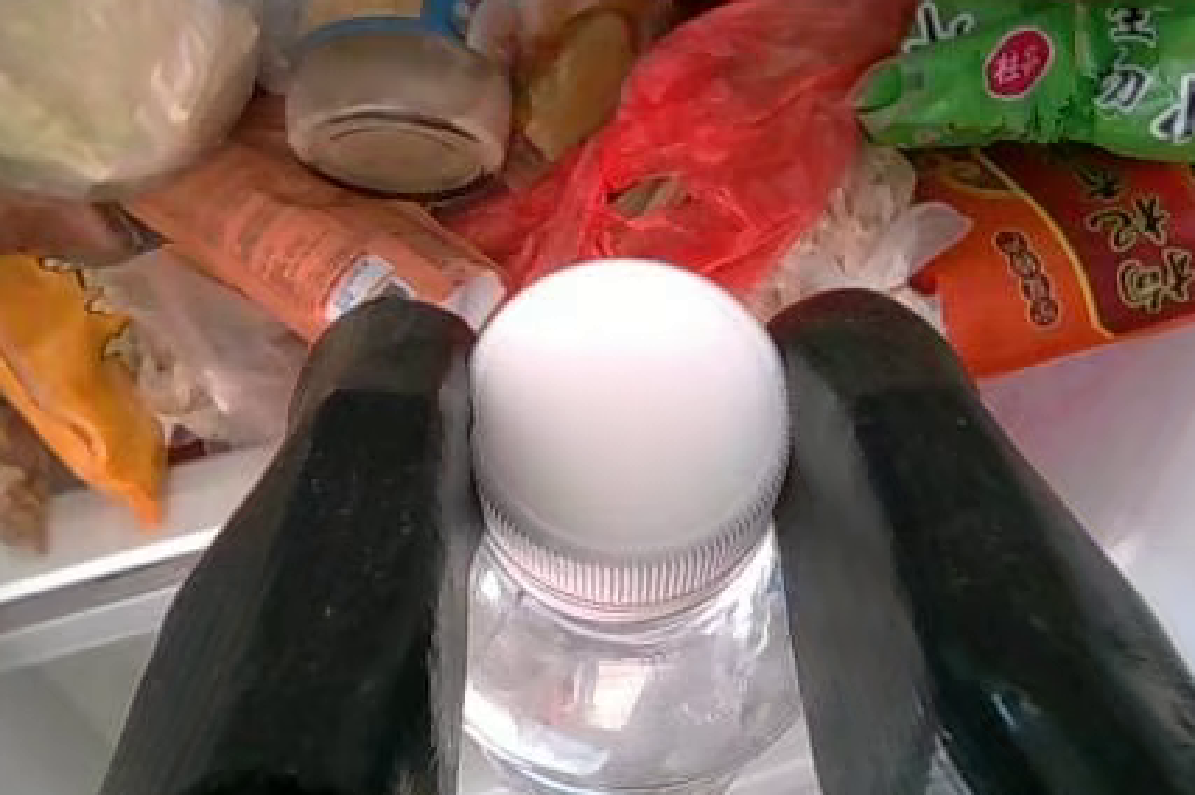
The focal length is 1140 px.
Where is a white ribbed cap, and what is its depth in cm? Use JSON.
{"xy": [628, 387], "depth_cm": 9.0}
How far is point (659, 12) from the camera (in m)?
0.39
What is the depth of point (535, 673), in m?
0.10
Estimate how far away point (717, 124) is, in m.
0.36
